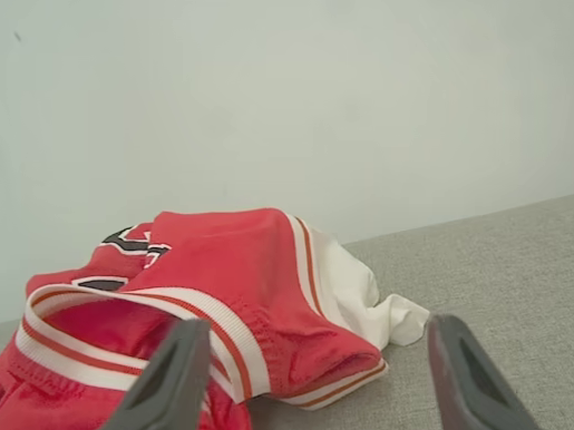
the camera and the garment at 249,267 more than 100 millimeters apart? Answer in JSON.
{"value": true}
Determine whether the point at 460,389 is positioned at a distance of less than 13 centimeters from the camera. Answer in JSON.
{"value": true}
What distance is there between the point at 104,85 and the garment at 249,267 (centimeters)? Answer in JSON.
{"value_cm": 45.3}
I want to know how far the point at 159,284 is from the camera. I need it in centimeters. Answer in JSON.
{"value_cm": 24.1}
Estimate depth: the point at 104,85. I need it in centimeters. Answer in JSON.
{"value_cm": 63.4}
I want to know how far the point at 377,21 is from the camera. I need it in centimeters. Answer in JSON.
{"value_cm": 58.1}
